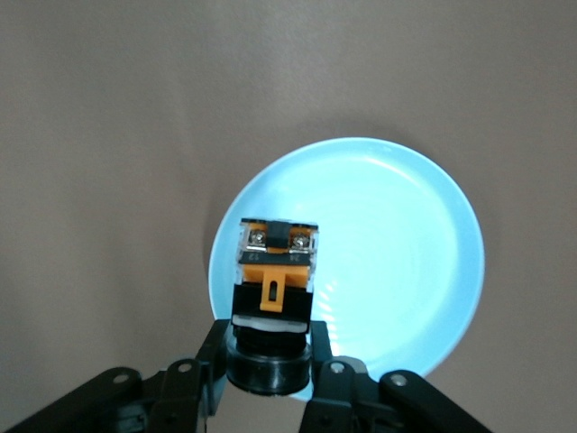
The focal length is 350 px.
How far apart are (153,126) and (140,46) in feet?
0.154

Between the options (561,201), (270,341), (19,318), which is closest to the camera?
(270,341)

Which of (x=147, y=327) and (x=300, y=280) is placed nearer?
(x=300, y=280)

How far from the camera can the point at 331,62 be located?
8.67 inches

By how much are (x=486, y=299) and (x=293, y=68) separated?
220 mm

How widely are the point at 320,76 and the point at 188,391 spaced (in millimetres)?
192

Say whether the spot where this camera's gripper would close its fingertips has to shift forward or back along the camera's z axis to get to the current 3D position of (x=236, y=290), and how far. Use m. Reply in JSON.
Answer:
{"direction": "back", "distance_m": 0.034}

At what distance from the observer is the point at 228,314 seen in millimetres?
233

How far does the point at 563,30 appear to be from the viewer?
0.230 m

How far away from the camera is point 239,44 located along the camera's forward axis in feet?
0.698

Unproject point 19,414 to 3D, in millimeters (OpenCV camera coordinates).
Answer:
(-191, 137, 245)

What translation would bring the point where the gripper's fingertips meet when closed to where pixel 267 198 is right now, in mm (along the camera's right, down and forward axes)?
(-5, -77, 62)

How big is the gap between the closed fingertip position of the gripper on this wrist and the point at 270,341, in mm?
41

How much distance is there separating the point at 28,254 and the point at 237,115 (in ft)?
0.535

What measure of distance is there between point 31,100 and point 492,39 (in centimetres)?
29.2

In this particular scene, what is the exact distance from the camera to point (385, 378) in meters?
0.110

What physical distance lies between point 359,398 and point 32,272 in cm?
22.6

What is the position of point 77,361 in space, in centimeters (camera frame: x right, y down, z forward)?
(-15.0, 9.8, 24.2)

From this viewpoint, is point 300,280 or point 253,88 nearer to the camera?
point 300,280

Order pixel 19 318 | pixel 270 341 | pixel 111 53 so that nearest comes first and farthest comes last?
pixel 270 341 < pixel 111 53 < pixel 19 318

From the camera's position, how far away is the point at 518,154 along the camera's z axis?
24.4cm

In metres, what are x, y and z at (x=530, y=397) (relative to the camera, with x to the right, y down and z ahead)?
(0.198, 0.146, 0.287)

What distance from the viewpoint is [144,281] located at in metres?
0.236

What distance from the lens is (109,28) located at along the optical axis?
0.204 m

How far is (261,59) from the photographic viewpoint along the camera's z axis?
21.6cm

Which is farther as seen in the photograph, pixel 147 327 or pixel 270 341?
pixel 147 327

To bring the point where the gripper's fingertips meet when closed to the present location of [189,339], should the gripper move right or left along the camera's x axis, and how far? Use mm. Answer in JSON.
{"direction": "left", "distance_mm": 62}
